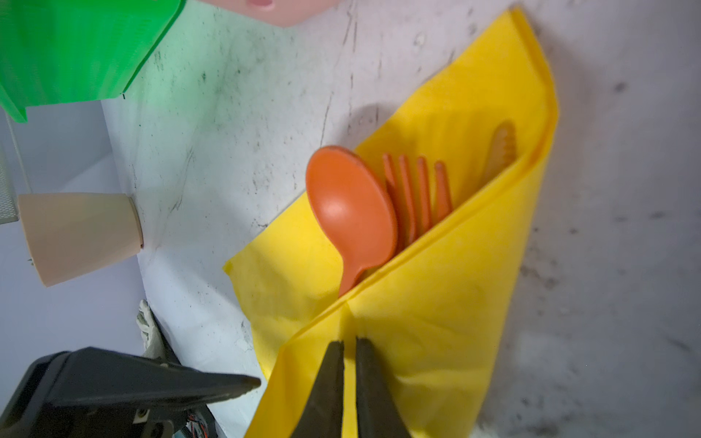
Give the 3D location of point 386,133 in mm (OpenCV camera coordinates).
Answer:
(13, -24, 79)

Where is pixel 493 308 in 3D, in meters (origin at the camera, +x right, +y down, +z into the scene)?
(0.038, 0.023, 0.064)

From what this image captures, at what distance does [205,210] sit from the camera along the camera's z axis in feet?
0.684

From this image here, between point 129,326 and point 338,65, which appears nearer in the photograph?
point 338,65

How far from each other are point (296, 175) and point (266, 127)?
32 millimetres

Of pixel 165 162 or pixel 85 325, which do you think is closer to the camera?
pixel 165 162

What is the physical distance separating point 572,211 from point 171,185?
31.6 cm

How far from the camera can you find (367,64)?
0.083 meters

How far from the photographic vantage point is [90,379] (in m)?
0.105

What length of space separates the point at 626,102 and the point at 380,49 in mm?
60

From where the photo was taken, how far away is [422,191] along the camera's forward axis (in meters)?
0.071

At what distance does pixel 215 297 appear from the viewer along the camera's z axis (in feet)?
0.763

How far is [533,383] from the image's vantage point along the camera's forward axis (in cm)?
6.9

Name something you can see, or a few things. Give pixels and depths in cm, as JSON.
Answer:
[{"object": "fork", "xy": [424, 196], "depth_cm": 7.1}, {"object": "orange spoon", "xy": [349, 204], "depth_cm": 8.2}]

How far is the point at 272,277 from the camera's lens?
5.84 inches

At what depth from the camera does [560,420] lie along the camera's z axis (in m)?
0.066

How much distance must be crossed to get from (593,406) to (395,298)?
0.053 m
